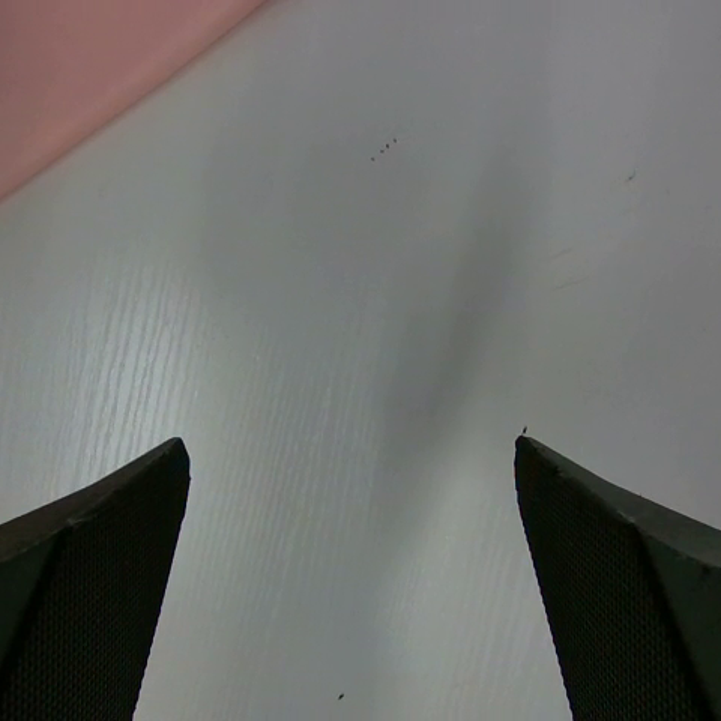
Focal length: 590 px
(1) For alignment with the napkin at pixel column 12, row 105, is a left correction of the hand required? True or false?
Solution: True.
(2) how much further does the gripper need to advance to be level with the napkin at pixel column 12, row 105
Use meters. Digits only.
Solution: 0.169
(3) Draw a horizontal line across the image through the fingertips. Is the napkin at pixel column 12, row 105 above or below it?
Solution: Above.
